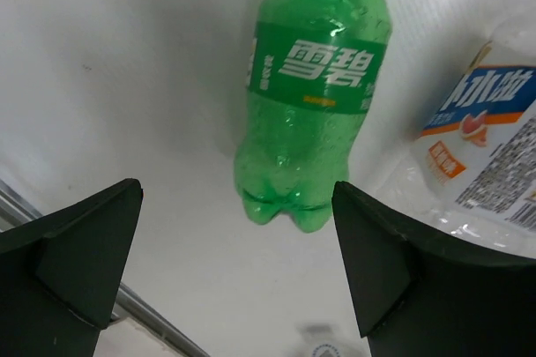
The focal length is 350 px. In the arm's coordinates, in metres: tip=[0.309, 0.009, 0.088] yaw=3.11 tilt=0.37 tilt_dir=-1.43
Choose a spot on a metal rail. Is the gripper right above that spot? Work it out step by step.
Metal rail: pixel (0, 209)
Spot straight below the gripper: (242, 147)
Offset right in the picture ≈ -0.225 m
Offset up in the picture ≈ -0.109 m
Picture right, in the arm's axes = (cos(yaw), sin(yaw)) = (cos(3.11), sin(3.11)) = (-1.000, 0.032)
Picture up, in the arm's axes = (-sin(yaw), cos(yaw)) = (-0.032, -1.000)
Move = offset right × picture right + offset up × picture up = -0.225 × (-1.000, 0.032) + (-0.109) × (-0.032, -1.000) = (0.228, 0.102) m
Goal = tip + move = (0.309, 0.009) + (0.228, 0.102) = (0.537, 0.111) m
Length of the move = √(0.228² + 0.102²) = 0.250 m
Lined up (within 0.02 m)? 0.250 ≥ 0.02, so no
